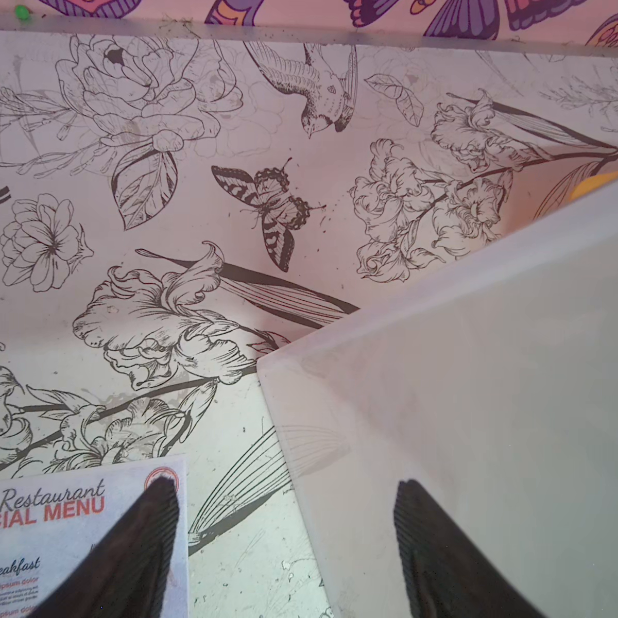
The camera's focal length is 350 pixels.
How far is the pale Special Menu in front of your fingers, counting only the direction they point in cm? Number only.
5.4
Before grasping the pale Special Menu, should you move the gripper right?
No.
